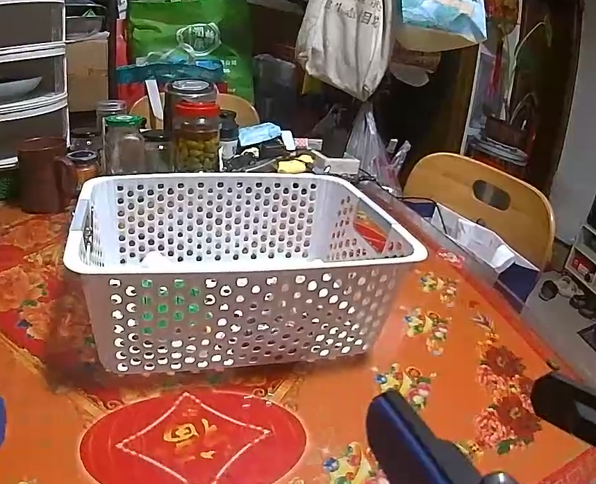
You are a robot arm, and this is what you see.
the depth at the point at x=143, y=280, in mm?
~288 mm

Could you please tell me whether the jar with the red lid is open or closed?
Closed

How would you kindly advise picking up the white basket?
Grip it by the rim or handles

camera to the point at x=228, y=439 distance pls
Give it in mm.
~315 mm

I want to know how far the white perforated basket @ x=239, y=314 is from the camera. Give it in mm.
~330 mm

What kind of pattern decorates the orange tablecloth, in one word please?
Floral

